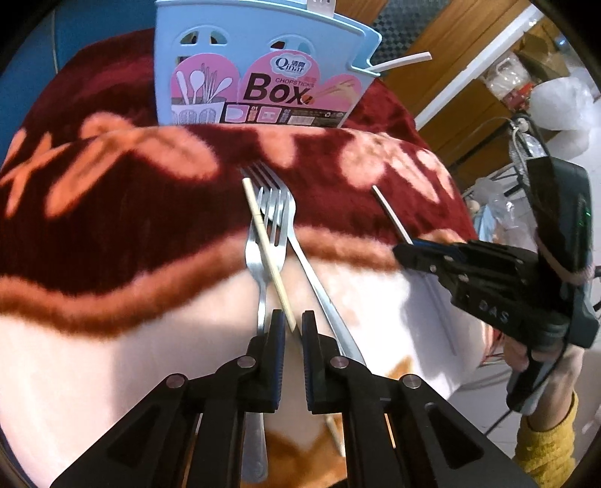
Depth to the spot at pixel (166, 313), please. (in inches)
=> About 4.2 in.
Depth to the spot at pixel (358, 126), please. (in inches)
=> About 10.1 in.
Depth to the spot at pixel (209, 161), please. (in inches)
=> About 5.6 in.
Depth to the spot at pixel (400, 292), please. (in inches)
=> About 6.5 in.
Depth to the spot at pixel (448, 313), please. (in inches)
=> About 7.1 in.
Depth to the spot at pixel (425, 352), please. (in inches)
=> About 6.2 in.
